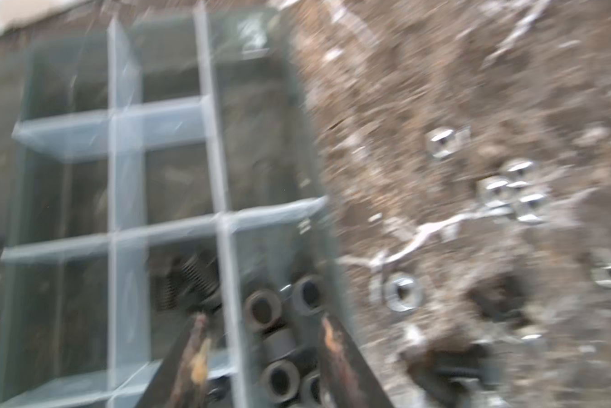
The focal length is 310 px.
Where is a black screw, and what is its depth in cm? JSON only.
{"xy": [471, 364], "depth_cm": 18.9}
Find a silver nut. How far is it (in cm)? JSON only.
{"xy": [443, 141], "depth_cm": 25.0}
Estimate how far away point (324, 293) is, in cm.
20.1
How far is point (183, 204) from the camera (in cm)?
23.5
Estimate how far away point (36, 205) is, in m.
0.207
